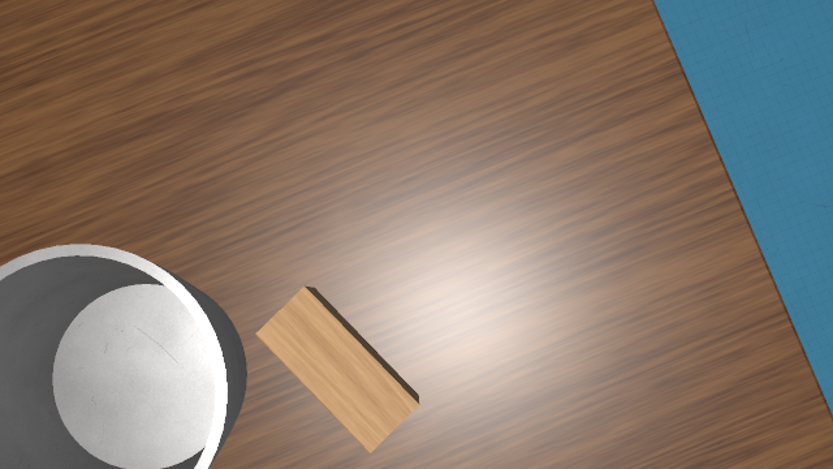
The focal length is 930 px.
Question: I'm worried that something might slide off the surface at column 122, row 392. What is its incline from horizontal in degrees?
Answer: 0

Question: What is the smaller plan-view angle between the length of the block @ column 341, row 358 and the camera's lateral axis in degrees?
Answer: 46

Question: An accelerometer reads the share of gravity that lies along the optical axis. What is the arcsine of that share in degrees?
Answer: 86

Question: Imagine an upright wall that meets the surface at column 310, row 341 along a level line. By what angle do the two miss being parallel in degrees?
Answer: 90

